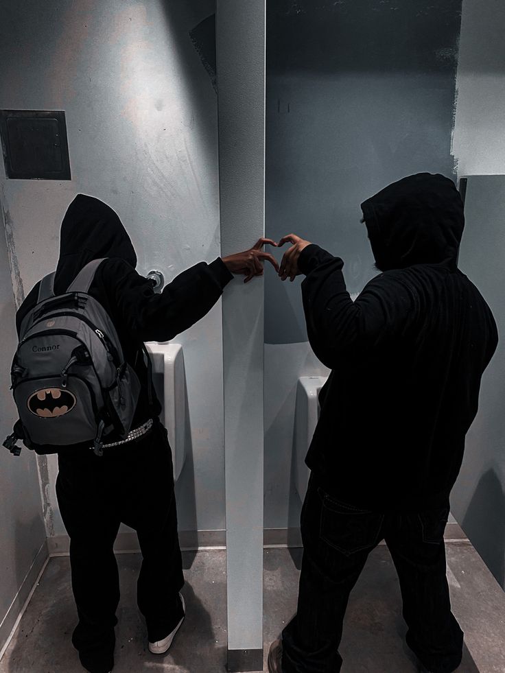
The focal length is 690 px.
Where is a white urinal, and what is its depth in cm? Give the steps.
Pixel: (171, 396)
Edge pixels: (165, 344), (178, 477)
Size in the image = √((178 − 165)² + (477 − 344)²) = 134 px
Actual size ≈ 47.7 cm
Distance = focal length × actual size / size in the image = 690 × 47.7 / 134 = 245.6 cm
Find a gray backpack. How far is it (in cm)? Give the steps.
Pixel: (71, 370)
Edge pixels: (73, 443), (81, 270)
Size in the image = √((81 − 73)² + (443 − 270)²) = 173 px
Actual size ≈ 46.3 cm
Distance = focal length × actual size / size in the image = 690 × 46.3 / 173 = 184.7 cm
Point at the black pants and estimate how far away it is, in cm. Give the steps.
Pixel: (97, 528)
Edge pixels: (106, 672), (124, 444)
Size in the image = √((124 − 106)² + (672 − 444)²) = 229 px
Actual size ≈ 70.7 cm
Distance = focal length × actual size / size in the image = 690 × 70.7 / 229 = 213.0 cm
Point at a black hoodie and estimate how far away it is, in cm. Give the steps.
Pixel: (397, 354)
Edge pixels: (383, 510), (414, 175)
Size in the image = √((414 − 383)² + (510 − 175)²) = 336 px
Actual size ≈ 86.6 cm
Distance = focal length × actual size / size in the image = 690 × 86.6 / 336 = 177.8 cm
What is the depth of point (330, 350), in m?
1.685
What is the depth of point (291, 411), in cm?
264.4
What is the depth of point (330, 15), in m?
2.283
